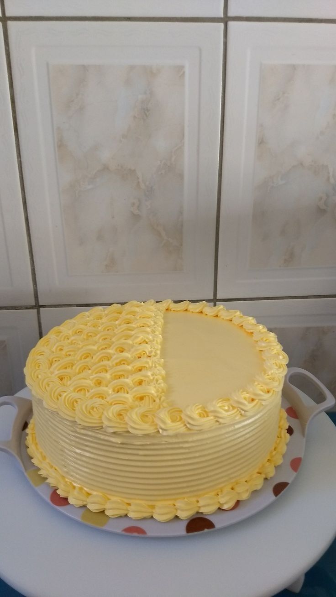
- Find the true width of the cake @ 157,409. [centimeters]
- Just about 22.9 centimetres.
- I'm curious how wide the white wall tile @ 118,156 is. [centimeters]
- Looks like 22.4 centimetres.
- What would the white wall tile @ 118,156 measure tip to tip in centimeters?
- I'd say 31.8 centimetres.
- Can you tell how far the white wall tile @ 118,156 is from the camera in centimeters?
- Roughly 73.5 centimetres.
